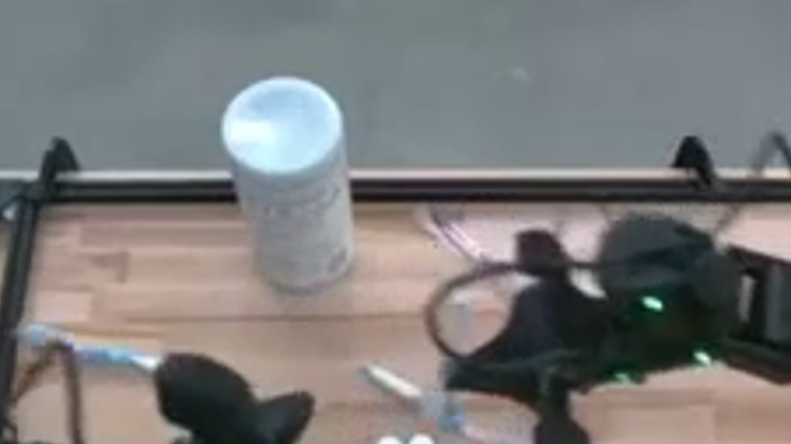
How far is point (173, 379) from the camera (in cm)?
69.0
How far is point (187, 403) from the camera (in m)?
0.69
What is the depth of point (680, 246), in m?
0.70
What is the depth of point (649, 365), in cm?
78.2
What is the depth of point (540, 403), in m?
0.80
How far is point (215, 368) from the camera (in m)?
0.69
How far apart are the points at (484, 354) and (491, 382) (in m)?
0.02
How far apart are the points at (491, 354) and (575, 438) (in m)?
0.10
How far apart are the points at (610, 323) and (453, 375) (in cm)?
13.0
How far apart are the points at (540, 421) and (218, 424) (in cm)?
22.6
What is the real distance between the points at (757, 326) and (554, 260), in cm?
15.9
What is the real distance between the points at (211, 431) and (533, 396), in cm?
23.8
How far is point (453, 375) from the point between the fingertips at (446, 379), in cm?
1.1
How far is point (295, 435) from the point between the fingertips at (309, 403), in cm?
2.7
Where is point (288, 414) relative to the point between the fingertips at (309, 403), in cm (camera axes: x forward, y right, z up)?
-3.2, -1.2, -0.6
